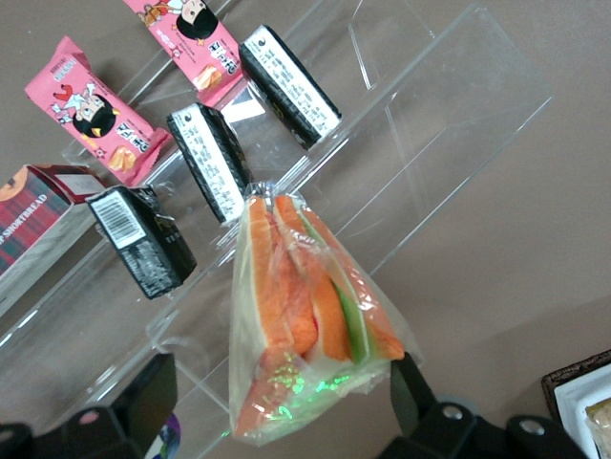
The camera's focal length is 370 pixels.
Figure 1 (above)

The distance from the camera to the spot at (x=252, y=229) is 18.5 centimetres.
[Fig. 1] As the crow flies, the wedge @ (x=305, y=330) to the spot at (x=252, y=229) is 6.9 centimetres.
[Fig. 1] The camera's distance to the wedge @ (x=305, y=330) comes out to 13.5 centimetres.
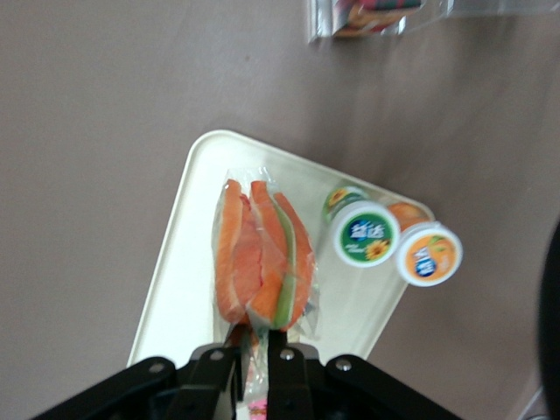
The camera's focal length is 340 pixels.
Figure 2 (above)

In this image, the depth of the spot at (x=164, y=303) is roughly 38.5 centimetres.
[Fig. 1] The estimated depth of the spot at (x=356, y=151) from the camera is 37.2 centimetres.
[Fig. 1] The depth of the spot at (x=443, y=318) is 40.1 centimetres.
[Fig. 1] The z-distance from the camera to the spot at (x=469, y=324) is 40.4 centimetres.
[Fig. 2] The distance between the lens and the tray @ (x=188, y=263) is 37.0 centimetres.
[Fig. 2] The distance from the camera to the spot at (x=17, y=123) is 32.3 centimetres.
